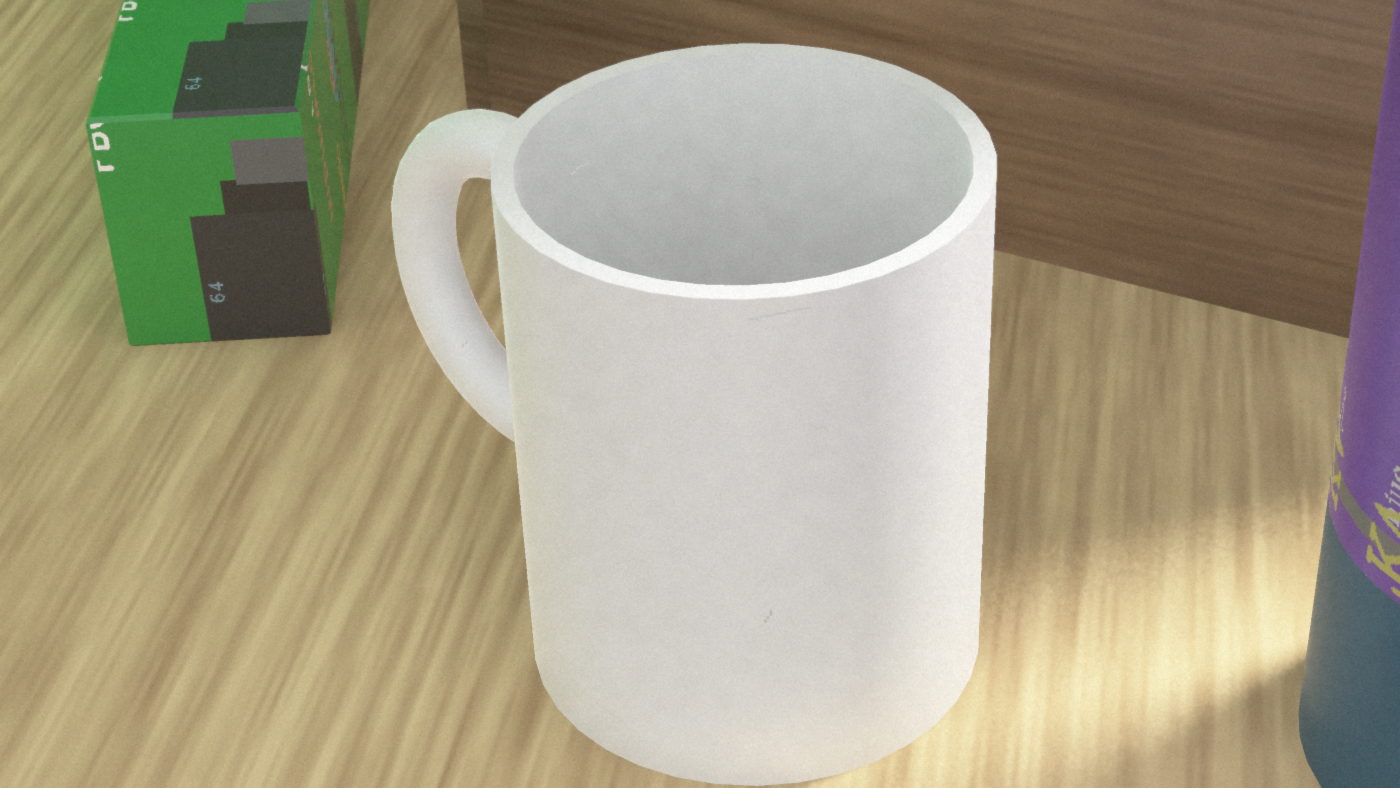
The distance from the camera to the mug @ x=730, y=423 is 320 millimeters.
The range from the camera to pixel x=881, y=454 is 328 millimeters.
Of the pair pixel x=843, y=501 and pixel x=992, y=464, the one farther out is pixel x=992, y=464.
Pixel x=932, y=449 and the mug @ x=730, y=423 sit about 31 millimeters from each other.
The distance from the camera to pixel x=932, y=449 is 334 millimeters.
